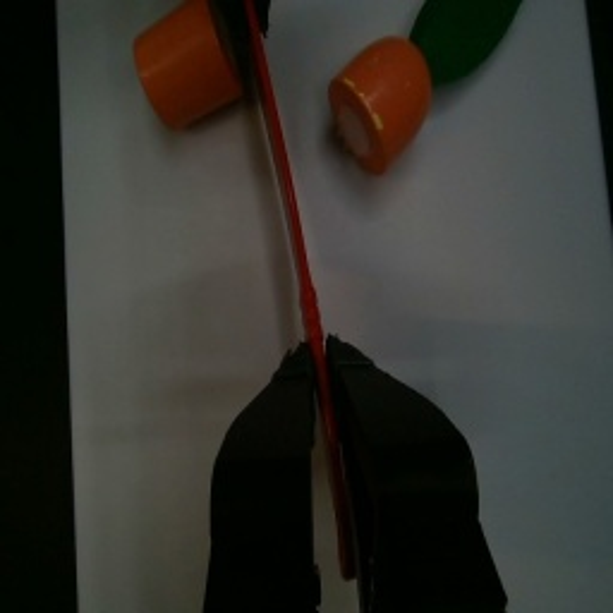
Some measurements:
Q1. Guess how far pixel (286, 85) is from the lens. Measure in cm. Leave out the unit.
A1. 19.6

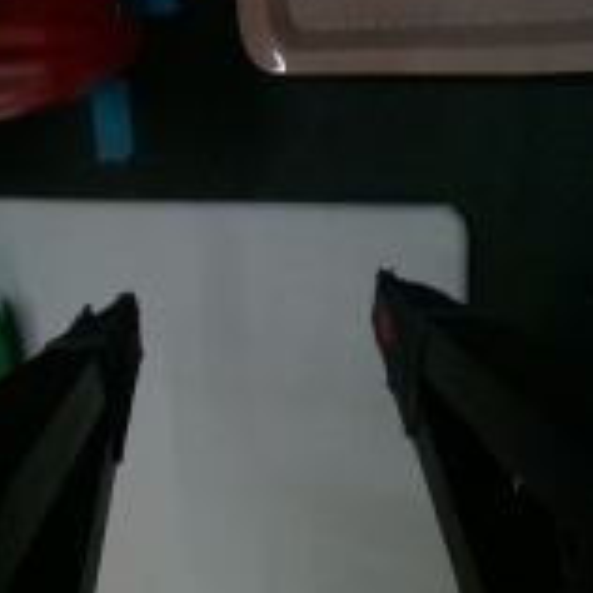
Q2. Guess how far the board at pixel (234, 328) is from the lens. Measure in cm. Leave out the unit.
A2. 25.8

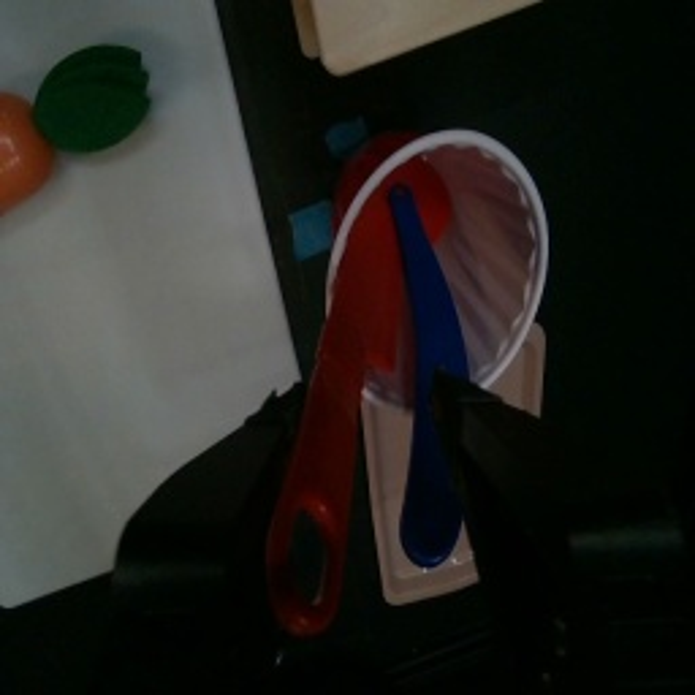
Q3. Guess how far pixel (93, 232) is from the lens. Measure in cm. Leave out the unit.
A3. 25.1

